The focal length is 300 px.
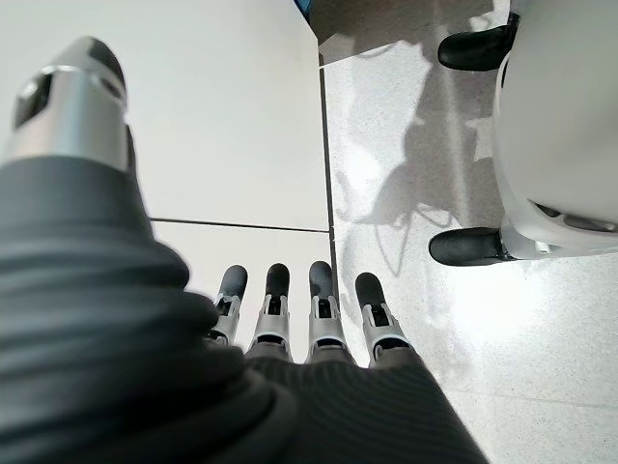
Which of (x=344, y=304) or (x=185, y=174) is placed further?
(x=344, y=304)

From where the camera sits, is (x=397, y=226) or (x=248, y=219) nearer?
(x=248, y=219)

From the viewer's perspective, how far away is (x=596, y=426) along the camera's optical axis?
435mm

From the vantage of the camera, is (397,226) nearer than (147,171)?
No

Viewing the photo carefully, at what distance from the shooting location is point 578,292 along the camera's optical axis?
1.509 ft

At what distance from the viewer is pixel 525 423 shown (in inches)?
18.66

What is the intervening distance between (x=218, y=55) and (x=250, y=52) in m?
0.069

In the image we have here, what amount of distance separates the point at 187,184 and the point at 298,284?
250 millimetres

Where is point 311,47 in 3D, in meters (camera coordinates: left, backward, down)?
(-0.042, -0.563, -0.308)

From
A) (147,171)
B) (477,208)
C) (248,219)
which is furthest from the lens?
(477,208)

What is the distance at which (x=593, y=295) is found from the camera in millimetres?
452

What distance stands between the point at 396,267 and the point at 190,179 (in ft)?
1.457

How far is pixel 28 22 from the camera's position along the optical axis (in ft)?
0.587

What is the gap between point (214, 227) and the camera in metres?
0.302

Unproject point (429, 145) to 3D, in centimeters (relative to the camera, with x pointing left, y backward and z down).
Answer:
(-26.3, -57.5, -13.2)

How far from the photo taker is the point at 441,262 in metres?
0.543

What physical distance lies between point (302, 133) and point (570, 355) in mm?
518

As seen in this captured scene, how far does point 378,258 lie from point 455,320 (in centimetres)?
16.0

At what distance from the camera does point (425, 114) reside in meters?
0.583

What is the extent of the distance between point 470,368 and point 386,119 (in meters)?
0.470

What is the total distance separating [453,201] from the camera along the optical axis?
0.548 metres

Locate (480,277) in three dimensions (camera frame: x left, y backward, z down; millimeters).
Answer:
(-322, -520, 104)

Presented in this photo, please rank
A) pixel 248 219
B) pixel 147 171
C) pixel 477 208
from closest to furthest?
pixel 147 171, pixel 248 219, pixel 477 208
